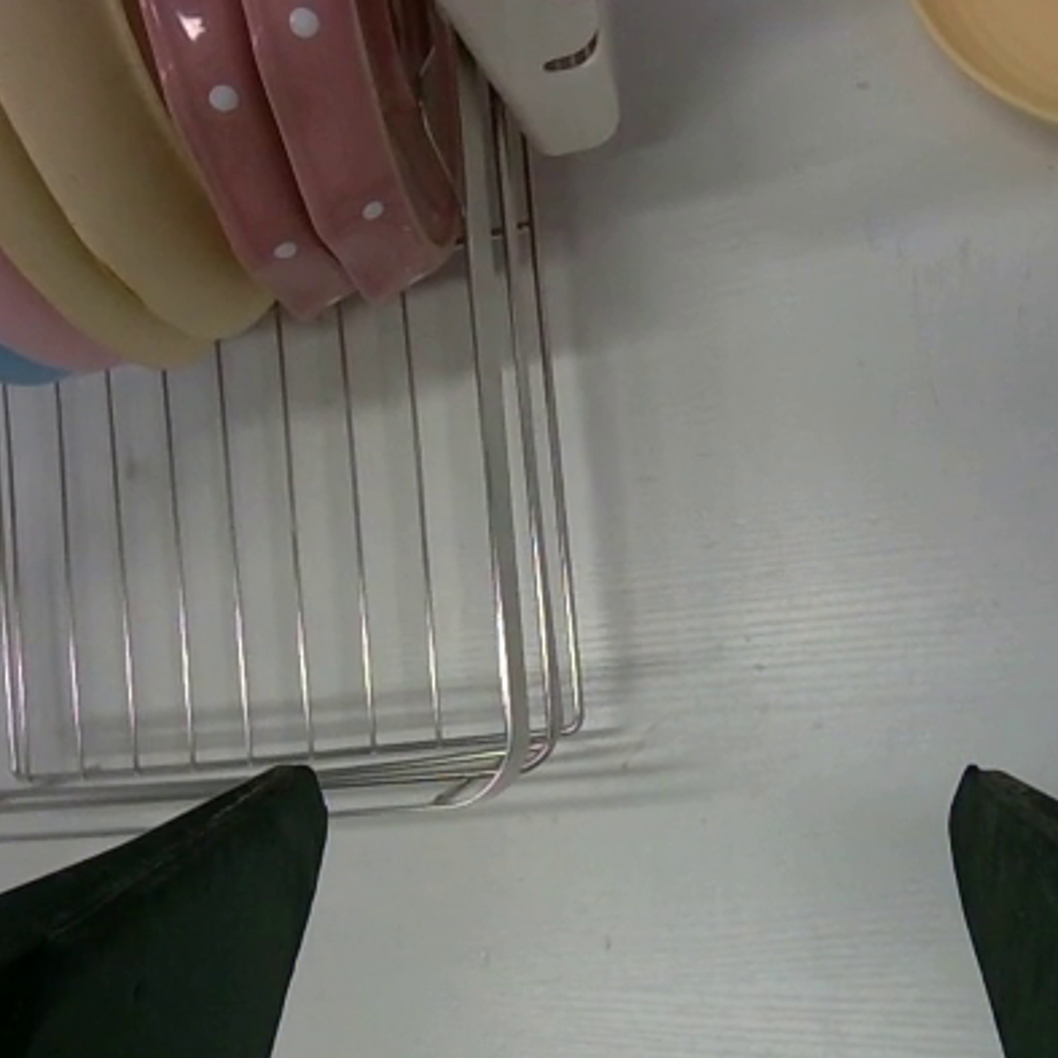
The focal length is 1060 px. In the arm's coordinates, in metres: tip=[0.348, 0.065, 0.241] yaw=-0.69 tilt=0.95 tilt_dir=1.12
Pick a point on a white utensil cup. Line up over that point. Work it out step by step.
White utensil cup: pixel (546, 68)
Spot straight below the gripper: (855, 731)
Error right in the image ≈ -0.074 m
Error up in the image ≈ 0.200 m
Image right, in the arm's axes = (cos(yaw), sin(yaw)) = (cos(-0.69), sin(-0.69)) = (0.771, -0.637)
Image up, in the arm's axes = (-sin(yaw), cos(yaw)) = (0.637, 0.771)
Move = error right * image right + error up * image up = -0.074 * (0.771, -0.637) + 0.200 * (0.637, 0.771) = (0.070, 0.201) m
New position = tip + move = (0.348, 0.065) + (0.070, 0.201) = (0.418, 0.266) m
Distance to move = sqrt(0.070^2 + 0.201^2) = 0.213 m
Lined up before moving (within 0.02 m)? 0.213 >= 0.02, so no
